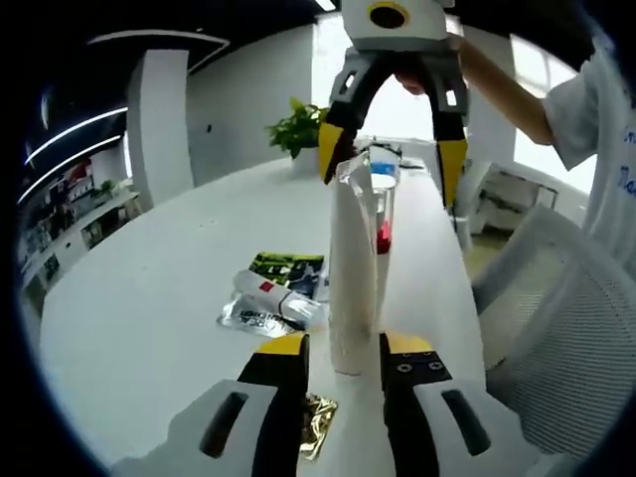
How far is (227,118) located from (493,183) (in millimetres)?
3254

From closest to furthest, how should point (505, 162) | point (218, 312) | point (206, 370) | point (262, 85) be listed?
point (206, 370), point (218, 312), point (505, 162), point (262, 85)

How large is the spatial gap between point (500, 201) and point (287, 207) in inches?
86.81

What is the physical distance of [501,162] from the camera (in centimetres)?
168.0

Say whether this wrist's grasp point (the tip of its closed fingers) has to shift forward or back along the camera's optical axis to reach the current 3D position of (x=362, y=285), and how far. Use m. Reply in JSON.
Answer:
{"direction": "back", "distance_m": 0.030}

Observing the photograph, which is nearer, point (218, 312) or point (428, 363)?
point (428, 363)

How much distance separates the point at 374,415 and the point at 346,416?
0.02 meters

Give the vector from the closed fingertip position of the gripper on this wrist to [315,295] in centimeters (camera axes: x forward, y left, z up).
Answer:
(14.5, 2.7, -1.6)

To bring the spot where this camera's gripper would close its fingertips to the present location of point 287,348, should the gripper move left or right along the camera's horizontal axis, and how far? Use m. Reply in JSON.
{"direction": "left", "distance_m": 0.021}

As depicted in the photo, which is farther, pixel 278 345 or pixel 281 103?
pixel 281 103

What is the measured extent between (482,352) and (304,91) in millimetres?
2582

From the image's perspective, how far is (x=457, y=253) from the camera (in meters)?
0.35

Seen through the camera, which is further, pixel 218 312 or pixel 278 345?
pixel 218 312

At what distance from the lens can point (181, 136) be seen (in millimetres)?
1778

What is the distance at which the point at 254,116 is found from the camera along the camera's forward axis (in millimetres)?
2100

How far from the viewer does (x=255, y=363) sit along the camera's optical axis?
2.96 inches

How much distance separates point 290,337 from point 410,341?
0.06m

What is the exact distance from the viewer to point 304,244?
1.265 ft

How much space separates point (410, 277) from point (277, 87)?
2.61 m

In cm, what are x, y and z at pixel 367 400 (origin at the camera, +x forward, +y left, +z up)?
(15.1, -2.6, -14.1)

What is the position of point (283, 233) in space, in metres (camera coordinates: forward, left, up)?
(0.429, 0.113, 0.024)

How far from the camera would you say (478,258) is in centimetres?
164.9

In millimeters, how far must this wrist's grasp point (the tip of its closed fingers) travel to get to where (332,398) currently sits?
93

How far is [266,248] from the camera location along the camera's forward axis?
0.38 m

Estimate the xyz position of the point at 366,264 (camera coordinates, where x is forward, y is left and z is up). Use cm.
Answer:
(9.1, -1.2, -0.9)

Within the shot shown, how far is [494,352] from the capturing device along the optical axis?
191 mm

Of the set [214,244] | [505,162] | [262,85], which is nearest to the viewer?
[214,244]
